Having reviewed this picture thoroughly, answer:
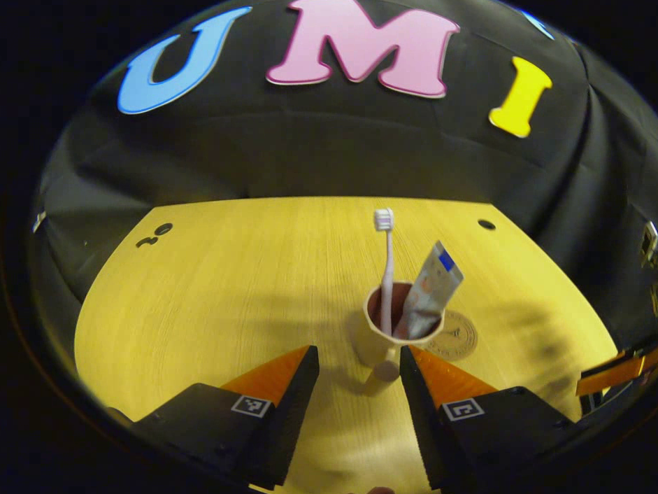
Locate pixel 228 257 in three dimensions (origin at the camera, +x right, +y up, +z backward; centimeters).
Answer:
(-17.9, -1.9, -36.8)

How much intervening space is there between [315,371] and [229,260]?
0.964ft

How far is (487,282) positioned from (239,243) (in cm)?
46.2

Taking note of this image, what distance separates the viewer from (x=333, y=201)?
1.766ft

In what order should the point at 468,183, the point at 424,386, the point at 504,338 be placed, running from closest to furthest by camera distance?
the point at 424,386 < the point at 504,338 < the point at 468,183

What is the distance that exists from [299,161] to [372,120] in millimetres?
183

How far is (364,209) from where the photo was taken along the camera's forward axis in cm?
50.3

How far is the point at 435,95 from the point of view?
0.32 m

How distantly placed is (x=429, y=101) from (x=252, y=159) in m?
0.40

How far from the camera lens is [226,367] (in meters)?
0.21

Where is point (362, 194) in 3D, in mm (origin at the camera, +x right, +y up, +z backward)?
(80, 149, -535)

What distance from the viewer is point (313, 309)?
0.29m

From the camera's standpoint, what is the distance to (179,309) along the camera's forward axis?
270 millimetres

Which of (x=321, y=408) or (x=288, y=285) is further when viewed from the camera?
(x=288, y=285)

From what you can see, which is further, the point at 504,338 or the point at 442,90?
the point at 442,90

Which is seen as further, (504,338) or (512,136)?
(512,136)

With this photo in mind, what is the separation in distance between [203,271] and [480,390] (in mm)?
391

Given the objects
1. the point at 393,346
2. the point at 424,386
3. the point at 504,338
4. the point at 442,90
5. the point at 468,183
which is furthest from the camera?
the point at 468,183

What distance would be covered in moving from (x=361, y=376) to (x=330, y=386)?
0.124ft

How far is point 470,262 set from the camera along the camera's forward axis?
0.36 metres

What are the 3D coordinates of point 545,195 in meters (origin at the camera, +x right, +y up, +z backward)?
(0.727, 0.213, -0.473)

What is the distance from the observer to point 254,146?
1.371 ft

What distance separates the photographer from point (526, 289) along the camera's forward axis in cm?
29.5
